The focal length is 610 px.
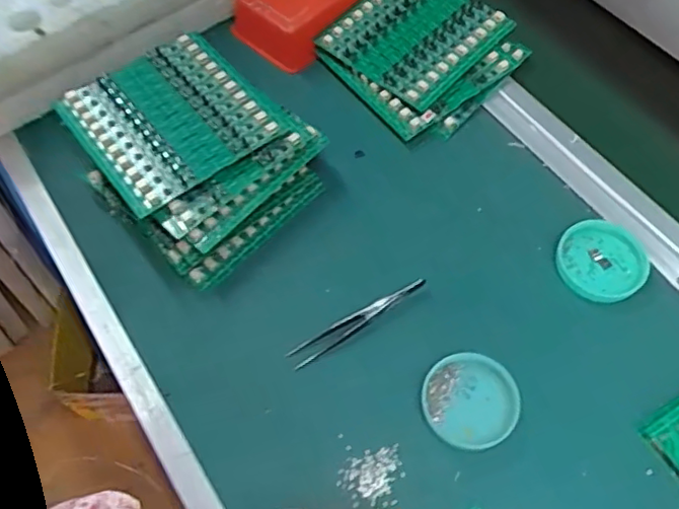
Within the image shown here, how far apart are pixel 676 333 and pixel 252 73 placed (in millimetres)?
433

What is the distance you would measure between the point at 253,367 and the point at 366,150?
0.220m

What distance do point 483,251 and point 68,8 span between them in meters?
0.419

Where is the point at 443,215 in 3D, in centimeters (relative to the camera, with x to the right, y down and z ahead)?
(8.8, -3.3, 51.7)

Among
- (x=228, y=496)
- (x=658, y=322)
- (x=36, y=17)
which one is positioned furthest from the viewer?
(x=36, y=17)

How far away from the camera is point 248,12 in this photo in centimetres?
60.0

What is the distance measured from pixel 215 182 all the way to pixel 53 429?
39.83 inches

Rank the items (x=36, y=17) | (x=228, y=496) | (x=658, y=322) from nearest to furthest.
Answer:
(x=228, y=496), (x=658, y=322), (x=36, y=17)

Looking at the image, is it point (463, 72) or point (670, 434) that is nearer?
point (670, 434)

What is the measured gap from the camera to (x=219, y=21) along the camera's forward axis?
62.4cm

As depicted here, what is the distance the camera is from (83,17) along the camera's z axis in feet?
1.765

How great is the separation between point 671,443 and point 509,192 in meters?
0.227

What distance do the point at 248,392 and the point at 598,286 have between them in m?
0.281

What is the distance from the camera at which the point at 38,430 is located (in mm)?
1253

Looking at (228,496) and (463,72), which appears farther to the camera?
(463,72)

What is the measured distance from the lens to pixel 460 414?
424 millimetres

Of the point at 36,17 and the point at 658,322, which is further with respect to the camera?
the point at 36,17

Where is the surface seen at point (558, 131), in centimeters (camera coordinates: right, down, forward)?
(19.9, -11.2, 55.5)

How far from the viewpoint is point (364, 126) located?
55.9 centimetres

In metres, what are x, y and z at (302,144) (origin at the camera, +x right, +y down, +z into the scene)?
(-0.030, -0.088, 0.491)

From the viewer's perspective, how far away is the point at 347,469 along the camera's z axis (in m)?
0.409

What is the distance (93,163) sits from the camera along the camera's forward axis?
1.606 feet

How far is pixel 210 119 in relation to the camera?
484mm
